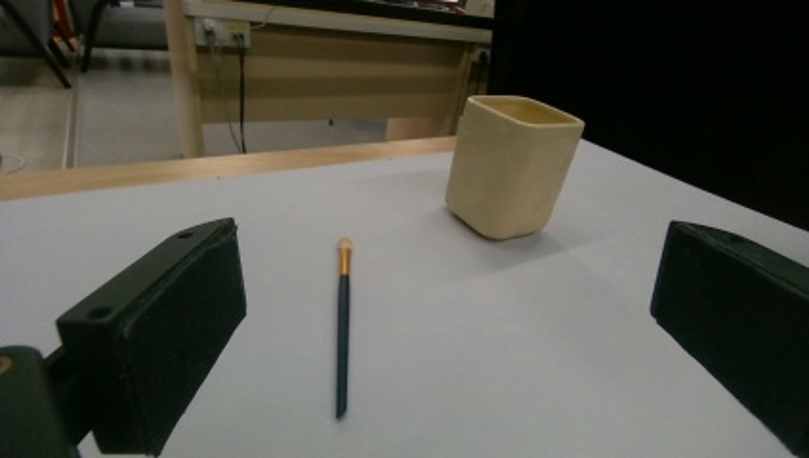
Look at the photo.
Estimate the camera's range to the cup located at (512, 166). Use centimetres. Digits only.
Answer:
33.3
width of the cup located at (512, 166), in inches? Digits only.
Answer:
4.0
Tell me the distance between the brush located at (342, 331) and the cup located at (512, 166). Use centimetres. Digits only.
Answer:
18.6
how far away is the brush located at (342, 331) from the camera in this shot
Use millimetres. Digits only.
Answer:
253
